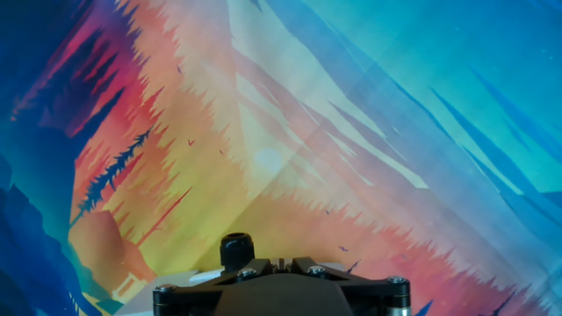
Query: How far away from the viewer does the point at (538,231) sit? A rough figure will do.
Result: ~33 cm
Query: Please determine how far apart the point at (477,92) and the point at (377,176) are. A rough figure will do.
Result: ~11 cm
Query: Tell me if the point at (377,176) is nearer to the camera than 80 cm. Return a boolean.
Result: true
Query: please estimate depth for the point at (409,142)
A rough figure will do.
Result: ~33 cm
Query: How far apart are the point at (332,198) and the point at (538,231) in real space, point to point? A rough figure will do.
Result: ~17 cm
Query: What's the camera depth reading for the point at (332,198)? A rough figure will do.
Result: ~34 cm
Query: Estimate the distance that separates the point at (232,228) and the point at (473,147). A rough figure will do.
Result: ~22 cm
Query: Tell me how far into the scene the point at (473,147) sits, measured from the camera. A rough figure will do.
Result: ~33 cm
